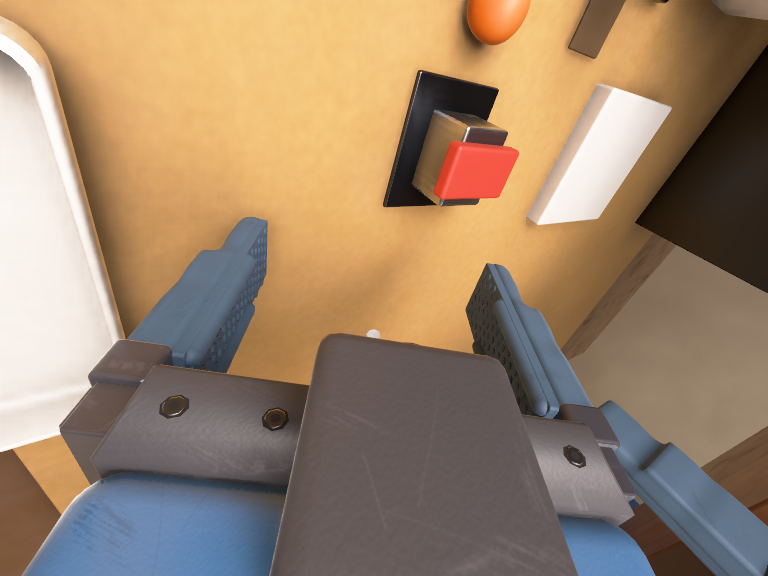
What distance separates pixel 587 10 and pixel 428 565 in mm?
252

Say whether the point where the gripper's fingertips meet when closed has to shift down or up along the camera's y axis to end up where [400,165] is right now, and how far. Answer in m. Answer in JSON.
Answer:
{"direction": "up", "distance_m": 0.055}

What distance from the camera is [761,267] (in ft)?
1.145

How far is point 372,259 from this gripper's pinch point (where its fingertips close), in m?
0.065

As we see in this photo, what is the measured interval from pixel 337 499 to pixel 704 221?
0.498 metres

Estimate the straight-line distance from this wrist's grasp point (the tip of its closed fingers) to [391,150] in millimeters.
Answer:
65

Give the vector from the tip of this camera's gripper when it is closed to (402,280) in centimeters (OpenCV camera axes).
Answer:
(1.7, 0.3, 9.5)

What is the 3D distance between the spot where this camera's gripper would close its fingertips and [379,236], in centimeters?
5.9

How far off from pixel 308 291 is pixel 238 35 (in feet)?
0.415

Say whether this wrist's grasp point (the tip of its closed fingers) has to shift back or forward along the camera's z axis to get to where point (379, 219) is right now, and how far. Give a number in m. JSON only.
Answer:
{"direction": "forward", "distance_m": 0.046}

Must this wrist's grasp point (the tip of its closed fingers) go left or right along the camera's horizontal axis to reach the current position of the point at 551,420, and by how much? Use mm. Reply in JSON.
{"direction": "right", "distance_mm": 42}

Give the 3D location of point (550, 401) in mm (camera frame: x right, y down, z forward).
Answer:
(46, 31, 97)

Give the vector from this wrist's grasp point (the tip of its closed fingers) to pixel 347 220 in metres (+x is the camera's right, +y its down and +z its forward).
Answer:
(-0.016, -0.028, 0.034)

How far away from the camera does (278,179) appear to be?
156 mm

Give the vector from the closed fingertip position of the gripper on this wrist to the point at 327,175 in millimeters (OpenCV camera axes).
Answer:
(-23, -45, 10)

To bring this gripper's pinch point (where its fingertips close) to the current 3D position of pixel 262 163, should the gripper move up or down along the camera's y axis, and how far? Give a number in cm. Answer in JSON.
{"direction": "up", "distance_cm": 4.4}

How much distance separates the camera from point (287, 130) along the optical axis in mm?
145

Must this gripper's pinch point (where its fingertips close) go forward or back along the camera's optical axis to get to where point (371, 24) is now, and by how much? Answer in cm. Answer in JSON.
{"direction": "back", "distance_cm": 2.1}

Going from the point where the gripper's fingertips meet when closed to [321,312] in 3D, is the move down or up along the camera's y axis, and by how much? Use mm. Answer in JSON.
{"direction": "down", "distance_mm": 25}

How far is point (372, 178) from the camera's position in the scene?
0.183 m
